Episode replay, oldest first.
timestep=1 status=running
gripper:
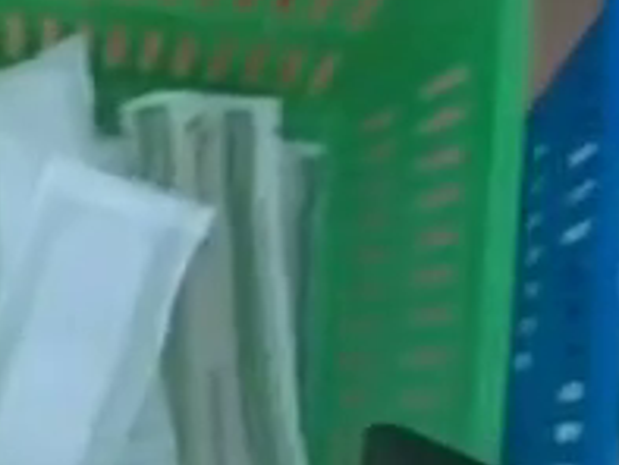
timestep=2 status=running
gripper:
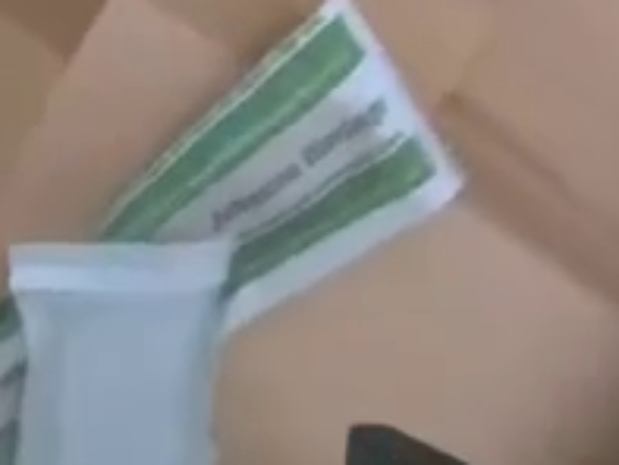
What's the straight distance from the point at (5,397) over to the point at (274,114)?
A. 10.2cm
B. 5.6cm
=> B. 5.6cm
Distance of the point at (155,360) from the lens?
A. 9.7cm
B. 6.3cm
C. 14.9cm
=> C. 14.9cm
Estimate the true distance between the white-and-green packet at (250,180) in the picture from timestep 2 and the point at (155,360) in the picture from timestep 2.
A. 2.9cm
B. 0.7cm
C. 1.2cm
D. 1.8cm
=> A. 2.9cm
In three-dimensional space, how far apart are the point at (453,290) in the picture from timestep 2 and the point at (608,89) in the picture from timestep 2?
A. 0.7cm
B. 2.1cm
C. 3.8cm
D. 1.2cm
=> C. 3.8cm
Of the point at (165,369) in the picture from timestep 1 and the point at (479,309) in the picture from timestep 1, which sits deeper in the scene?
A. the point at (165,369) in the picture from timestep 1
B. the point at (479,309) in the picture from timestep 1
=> A. the point at (165,369) in the picture from timestep 1
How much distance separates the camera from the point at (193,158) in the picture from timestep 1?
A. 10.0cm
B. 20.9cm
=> B. 20.9cm
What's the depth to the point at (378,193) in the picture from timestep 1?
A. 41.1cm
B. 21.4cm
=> B. 21.4cm
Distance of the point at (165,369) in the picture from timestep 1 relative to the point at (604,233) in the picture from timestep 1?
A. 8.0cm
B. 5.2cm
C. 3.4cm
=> A. 8.0cm
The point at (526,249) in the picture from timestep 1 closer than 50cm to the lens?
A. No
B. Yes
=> B. Yes
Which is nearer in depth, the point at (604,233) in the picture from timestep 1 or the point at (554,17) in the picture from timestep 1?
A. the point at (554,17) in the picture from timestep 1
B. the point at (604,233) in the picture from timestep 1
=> B. the point at (604,233) in the picture from timestep 1
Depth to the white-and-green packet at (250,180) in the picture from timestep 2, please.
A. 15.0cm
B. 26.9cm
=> A. 15.0cm
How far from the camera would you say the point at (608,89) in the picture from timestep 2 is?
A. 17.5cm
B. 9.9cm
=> A. 17.5cm
